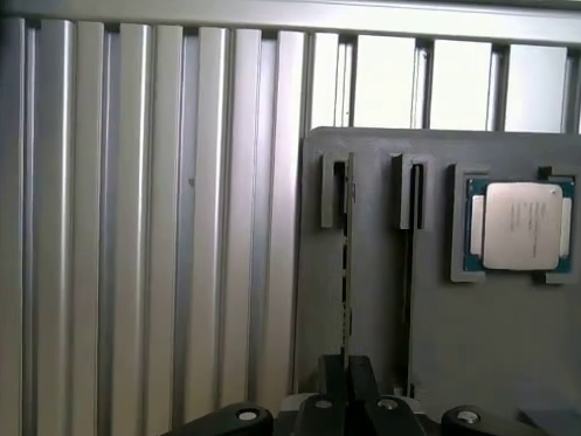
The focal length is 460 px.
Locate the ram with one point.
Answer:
[345,268]

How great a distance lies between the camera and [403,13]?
236 mm

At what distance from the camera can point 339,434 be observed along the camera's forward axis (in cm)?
9.3

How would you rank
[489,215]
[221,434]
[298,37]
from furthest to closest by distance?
[298,37]
[489,215]
[221,434]

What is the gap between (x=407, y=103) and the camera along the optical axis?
23.7 cm

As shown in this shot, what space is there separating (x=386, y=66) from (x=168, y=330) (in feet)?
0.583

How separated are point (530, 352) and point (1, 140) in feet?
0.966

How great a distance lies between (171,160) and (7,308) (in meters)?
0.116

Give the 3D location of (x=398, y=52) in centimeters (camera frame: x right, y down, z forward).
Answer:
(5.5, -8.5, 23.7)

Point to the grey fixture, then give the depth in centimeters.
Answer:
(518, 343), 23.1 centimeters

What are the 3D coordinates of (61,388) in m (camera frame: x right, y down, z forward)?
(-0.121, 0.090, 0.243)

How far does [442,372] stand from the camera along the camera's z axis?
9.12 inches

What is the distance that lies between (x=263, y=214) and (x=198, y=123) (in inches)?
2.26

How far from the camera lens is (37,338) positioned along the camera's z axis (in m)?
0.243

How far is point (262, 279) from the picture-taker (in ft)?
0.794

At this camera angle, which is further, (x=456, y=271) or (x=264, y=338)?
(x=264, y=338)

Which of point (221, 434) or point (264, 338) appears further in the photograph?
point (264, 338)

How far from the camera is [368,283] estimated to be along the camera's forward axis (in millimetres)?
232

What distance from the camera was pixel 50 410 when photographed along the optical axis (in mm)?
243
